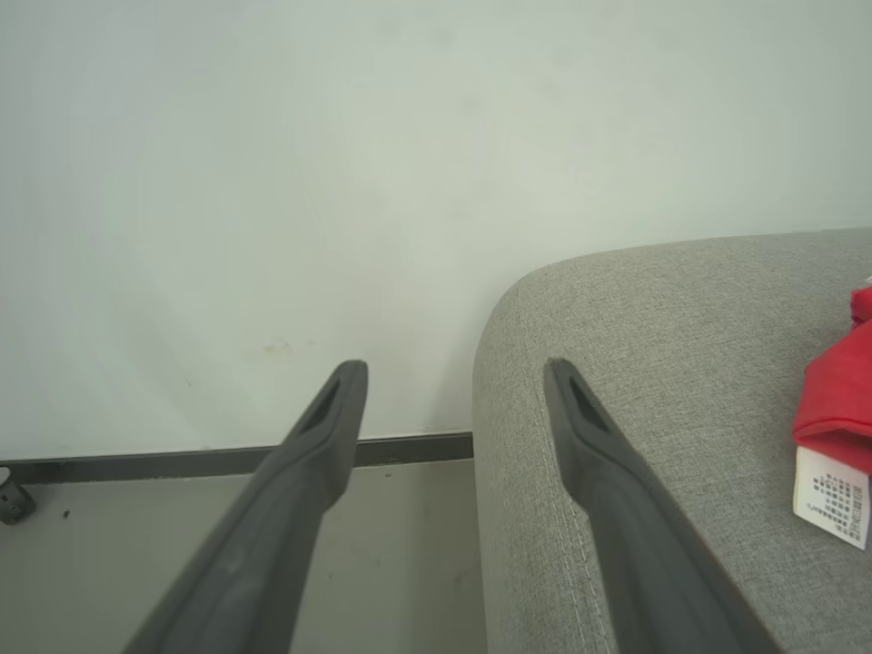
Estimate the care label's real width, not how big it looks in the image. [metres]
~0.027 m.
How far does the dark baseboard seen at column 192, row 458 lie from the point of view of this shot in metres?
~0.640 m.
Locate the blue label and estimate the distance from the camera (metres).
No blue label in view.
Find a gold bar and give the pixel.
Not found.
